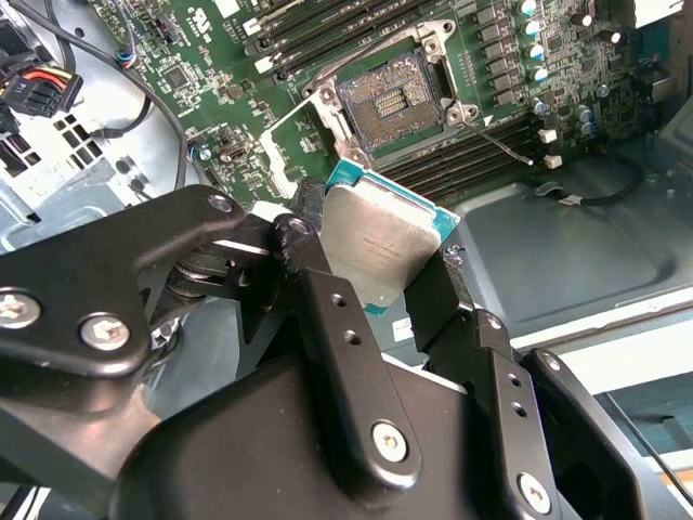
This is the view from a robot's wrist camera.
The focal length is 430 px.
What's the distance from my viewpoint to the cpu at (380, 244), in mm? Answer in a sentence.
Measured from the camera, the cpu at (380, 244) is 143 mm away.
What is the depth value of the thin metal lever at (499, 145), in mm? Answer in a sentence.
The z-distance from the camera to the thin metal lever at (499, 145) is 300 mm.
quick check: the spot at pixel (200, 68) or the spot at pixel (123, 309) closer to cam? Answer in a sentence.
Looking at the spot at pixel (200, 68) and the spot at pixel (123, 309), the camera sits closer to the spot at pixel (123, 309).
Give the depth of the spot at pixel (144, 342) relative to the camera. Report lengths in mm. Answer in a sentence.
The spot at pixel (144, 342) appears at a camera distance of 64 mm.
Could you check if the spot at pixel (390, 455) is closer to the camera than 30 mm? Return a boolean.
false
What depth would a depth sensor at the camera report for the spot at pixel (543, 365), in mm? Answer in a sentence.
From the look of it, the spot at pixel (543, 365) is 108 mm from the camera.
what depth is the spot at pixel (506, 274) at
Report lengths in mm. Answer in a sentence.
The picture puts the spot at pixel (506, 274) at a depth of 257 mm.
From the camera, how far is the spot at pixel (97, 327), in mm? Answer in a sentence.
The distance from the camera to the spot at pixel (97, 327) is 62 mm.
